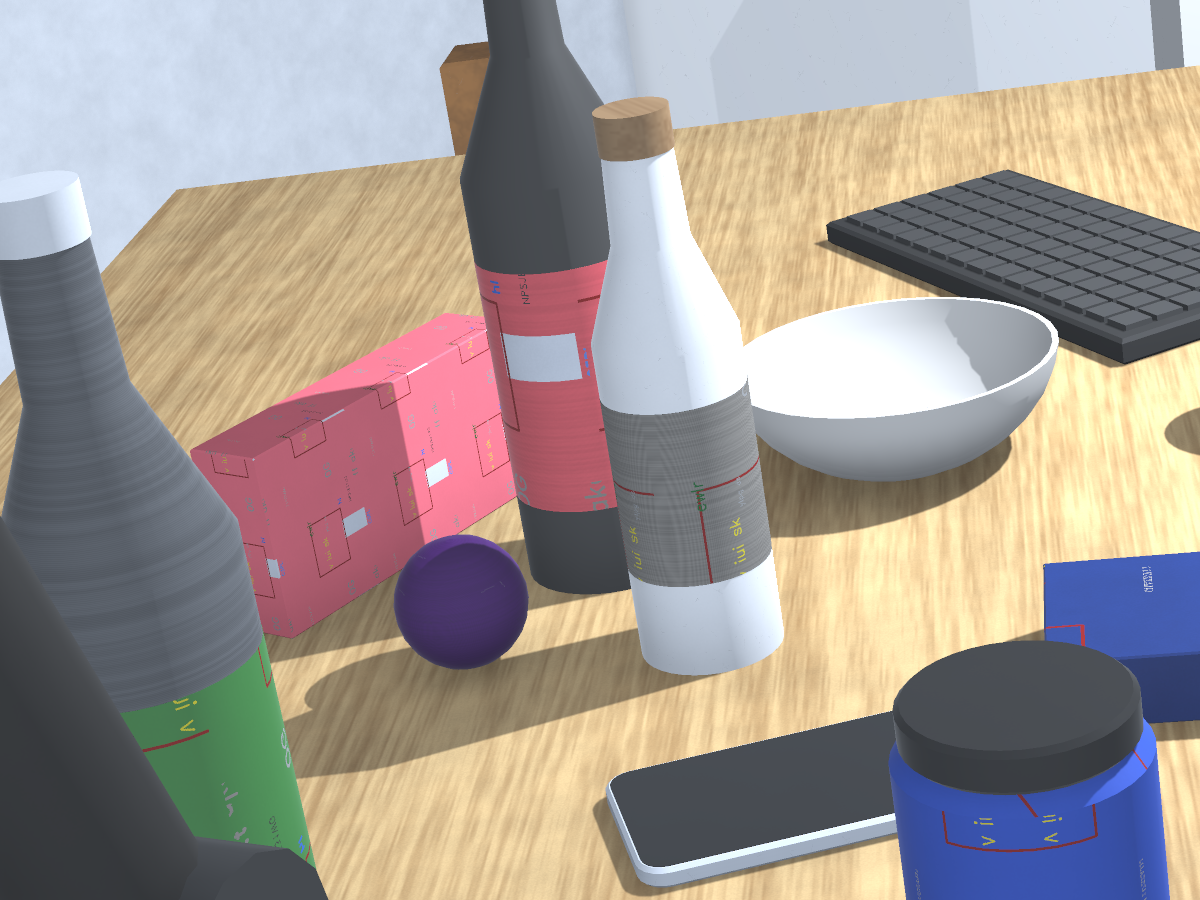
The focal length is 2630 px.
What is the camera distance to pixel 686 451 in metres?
1.04

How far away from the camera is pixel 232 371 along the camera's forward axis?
5.024 feet

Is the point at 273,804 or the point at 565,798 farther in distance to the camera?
the point at 565,798

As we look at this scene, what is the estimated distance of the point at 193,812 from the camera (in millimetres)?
789

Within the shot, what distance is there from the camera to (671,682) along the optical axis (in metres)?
1.07

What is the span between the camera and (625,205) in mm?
1018

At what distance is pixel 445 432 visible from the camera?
1236 mm

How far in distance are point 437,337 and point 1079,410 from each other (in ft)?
1.02

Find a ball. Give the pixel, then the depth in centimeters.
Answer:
(461,602), 108.0 centimeters

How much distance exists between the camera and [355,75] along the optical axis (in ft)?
12.87

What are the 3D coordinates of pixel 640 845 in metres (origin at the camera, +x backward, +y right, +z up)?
(-0.938, 0.014, -0.141)

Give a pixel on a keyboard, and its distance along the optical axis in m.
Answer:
[1044, 259], 1.439 m

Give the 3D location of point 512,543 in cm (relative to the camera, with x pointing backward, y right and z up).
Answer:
(-123.1, -4.1, -4.4)

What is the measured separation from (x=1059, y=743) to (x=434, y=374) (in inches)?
20.26

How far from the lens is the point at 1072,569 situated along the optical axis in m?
1.04

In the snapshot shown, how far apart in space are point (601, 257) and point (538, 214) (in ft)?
0.11

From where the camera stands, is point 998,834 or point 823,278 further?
point 823,278

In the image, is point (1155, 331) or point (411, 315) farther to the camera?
point (411, 315)

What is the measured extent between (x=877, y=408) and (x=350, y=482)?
27.6 cm
